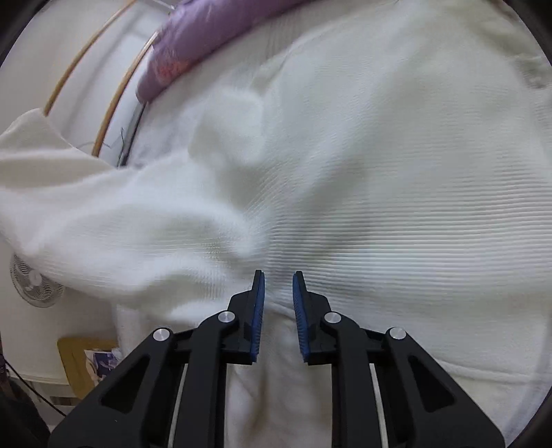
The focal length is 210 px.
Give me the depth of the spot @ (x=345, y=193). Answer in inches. About 4.8 inches.
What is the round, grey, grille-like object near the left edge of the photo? It looks like a small fan with a round guard.
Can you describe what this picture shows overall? A two-fingered gripper reaches toward a large piece of pale cloth that fills most of the view, with a purple fabric item, curved wooden bars and part of a room behind it.
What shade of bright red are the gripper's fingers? They're black, not red.
